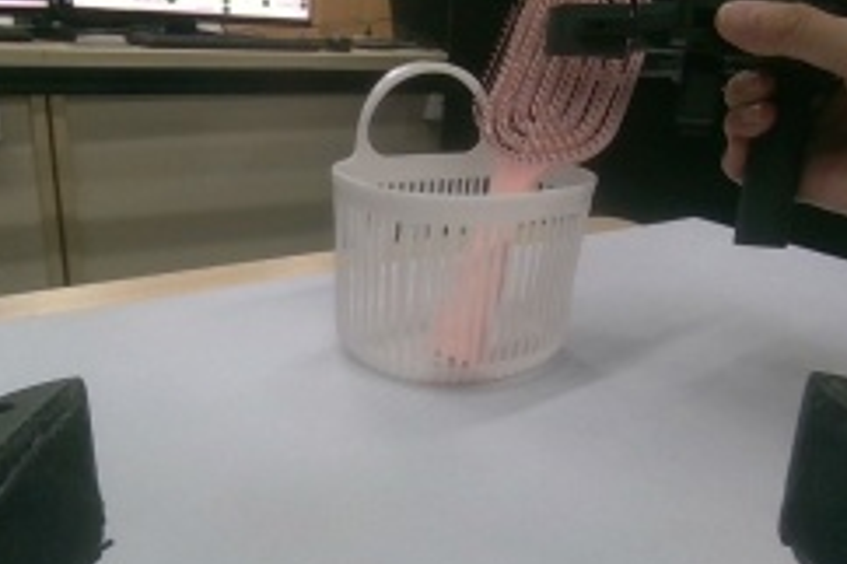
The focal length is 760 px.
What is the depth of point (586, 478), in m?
0.304
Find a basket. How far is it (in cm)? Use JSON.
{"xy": [460, 257], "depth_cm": 33.4}
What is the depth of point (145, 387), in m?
0.349
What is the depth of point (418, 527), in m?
0.269
